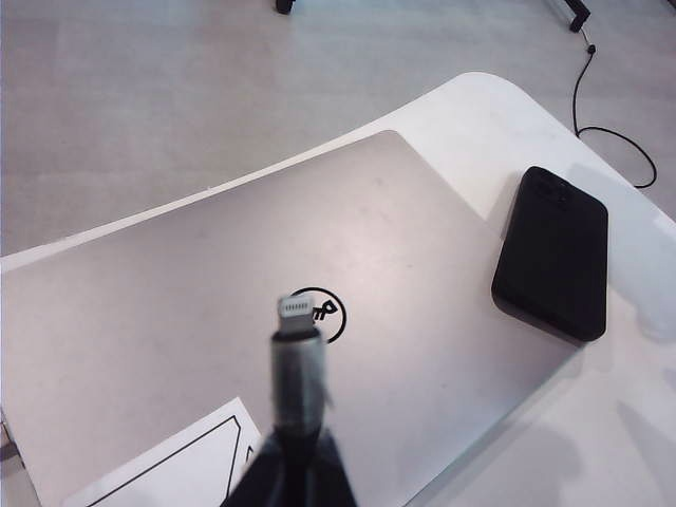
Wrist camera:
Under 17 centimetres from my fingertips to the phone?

No

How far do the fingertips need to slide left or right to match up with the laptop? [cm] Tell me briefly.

Just about 10.8 centimetres to the left.

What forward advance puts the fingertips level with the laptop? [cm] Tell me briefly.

The laptop is 15.2 centimetres ahead.

